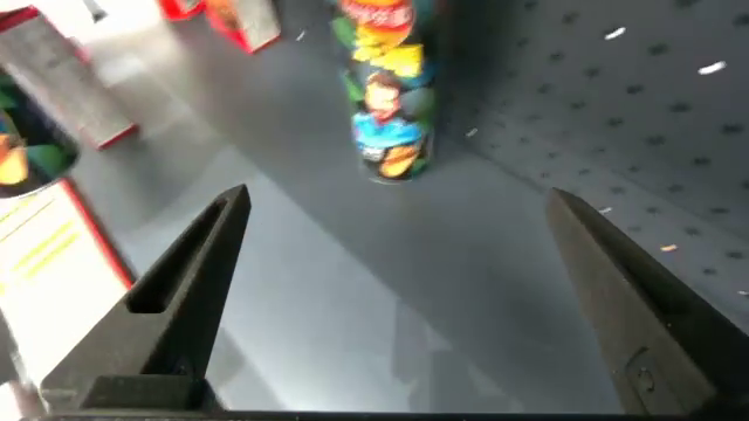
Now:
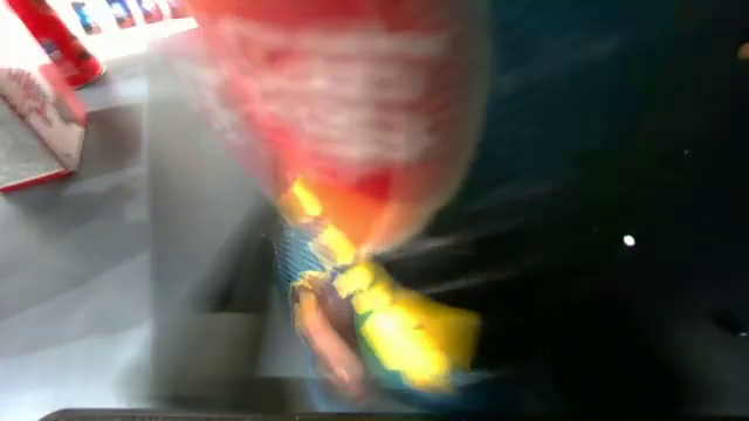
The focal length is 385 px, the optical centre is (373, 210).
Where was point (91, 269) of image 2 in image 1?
[192, 173]
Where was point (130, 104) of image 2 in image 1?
[128, 76]
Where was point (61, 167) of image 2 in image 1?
[128, 124]
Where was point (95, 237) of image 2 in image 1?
[178, 158]
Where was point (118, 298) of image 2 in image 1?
[222, 179]
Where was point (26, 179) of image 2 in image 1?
[110, 137]
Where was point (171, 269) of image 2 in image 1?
[241, 158]
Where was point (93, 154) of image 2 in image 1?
[131, 115]
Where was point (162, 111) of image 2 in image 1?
[159, 75]
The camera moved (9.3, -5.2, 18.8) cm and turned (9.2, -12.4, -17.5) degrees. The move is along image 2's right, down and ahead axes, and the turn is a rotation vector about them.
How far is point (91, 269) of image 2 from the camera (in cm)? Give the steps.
Same point in image 1: (192, 173)
Lens distortion: small
Without the rotation = (192, 173) rotated by (-9.2, 12.4, 17.5) degrees = (295, 198)
Parallax in x = 295 - 91 = 204 px
Pixels from centre = 295 - 373 = -78 px
Depth = (focal length * move right - pixels from centre * move ahead) / parallax = (385 * 9.3 - (-78) * 18.8) / 204 = (3580.5 - (-1466.4)) / 204 = 5046.9 / 204 = 24.7 cm
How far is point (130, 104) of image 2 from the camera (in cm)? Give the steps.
Same point in image 1: (128, 76)
Lens distortion: small
Without the rotation = (128, 76) rotated by (-9.2, 12.4, 17.5) degrees = (274, 104)
Parallax in x = 274 - 130 = 144 px
Pixels from centre = 274 - 373 = -99 px
Depth = (focal length * move right - pixels from centre * move ahead) / parallax = (385 * 9.3 - (-99) * 18.8) / 144 = (3580.5 - (-1861.2)) / 144 = 5441.7 / 144 = 37.8 cm
